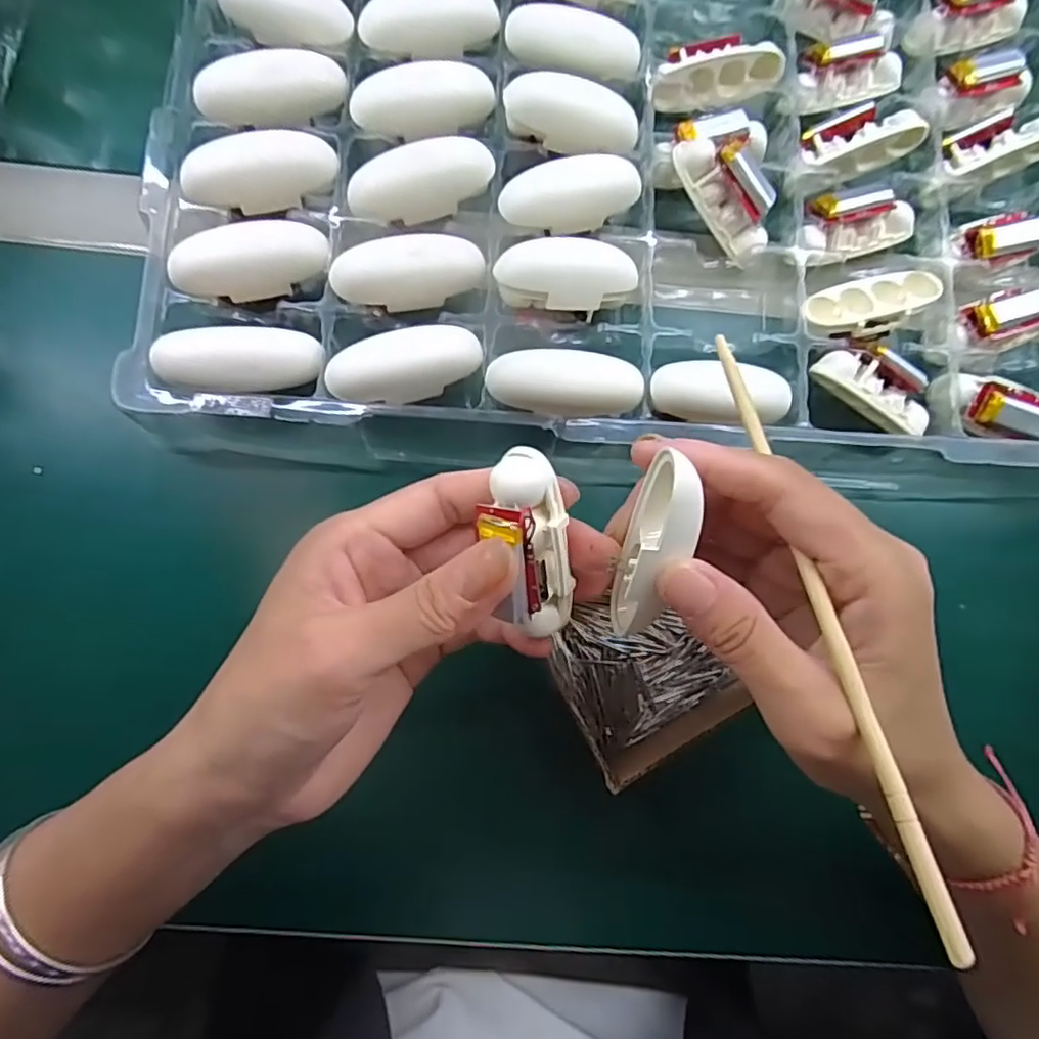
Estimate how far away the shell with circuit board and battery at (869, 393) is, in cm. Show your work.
Opposite edges: (822, 356), (925, 431)
Actual size ~ 5.9 cm
Apparent size = sqrt((925 - 822)**2 + (431 - 356)**2) = 127 px
Focal length ~ 630 px
Depth = focal length * actual size / apparent size = 630 * 5.9 / 127 = 29.3 cm
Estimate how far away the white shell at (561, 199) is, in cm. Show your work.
Opposite edges: (498, 207), (642, 184)
Actual size ~ 6.8 cm
Apparent size = sqrt((642 - 498)**2 + (207 - 184)**2) = 146 px
Depth = focal length * actual size / apparent size = 630 * 6.8 / 146 = 29.3 cm
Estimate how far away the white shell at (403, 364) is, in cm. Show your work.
Opposite edges: (324, 382), (482, 350)
Actual size ~ 7.1 cm
Apparent size = sqrt((482 - 324)**2 + (382 - 350)**2) = 161 px
Depth = focal length * actual size / apparent size = 630 * 7.1 / 161 = 27.8 cm
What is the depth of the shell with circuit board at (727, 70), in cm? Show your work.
Opposite edges: (652, 88), (786, 59)
Actual size ~ 7.0 cm
Apparent size = sqrt((786 - 652)**2 + (88 - 59)**2) = 137 px
Depth = focal length * actual size / apparent size = 630 * 7.0 / 137 = 32.2 cm
